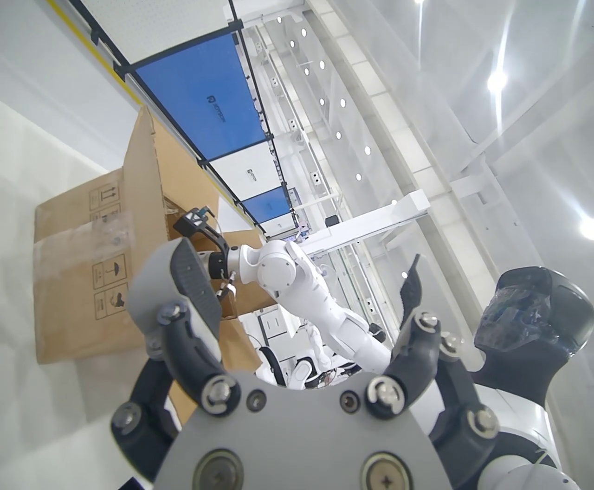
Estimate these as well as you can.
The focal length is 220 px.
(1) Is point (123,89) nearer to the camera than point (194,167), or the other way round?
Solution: point (194,167)
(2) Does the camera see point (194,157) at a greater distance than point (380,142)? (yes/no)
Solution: no
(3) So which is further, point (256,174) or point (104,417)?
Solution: point (256,174)
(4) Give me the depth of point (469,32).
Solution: 10.1 feet
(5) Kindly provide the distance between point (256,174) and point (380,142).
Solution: 11.6 feet
